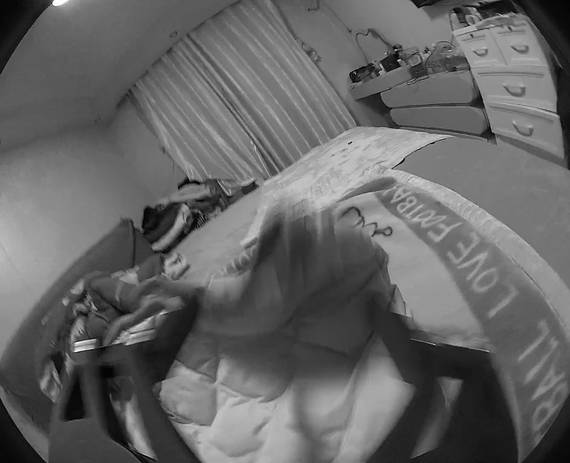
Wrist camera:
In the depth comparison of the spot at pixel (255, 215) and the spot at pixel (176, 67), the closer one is the spot at pixel (255, 215).
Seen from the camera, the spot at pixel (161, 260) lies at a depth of 1.0 m.
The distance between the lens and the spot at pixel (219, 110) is 2.2 m.
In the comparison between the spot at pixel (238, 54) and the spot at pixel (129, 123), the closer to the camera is the spot at pixel (238, 54).
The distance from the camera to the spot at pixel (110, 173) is 2.1 m.
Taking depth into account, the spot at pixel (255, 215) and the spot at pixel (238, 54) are 2.3 m apart.
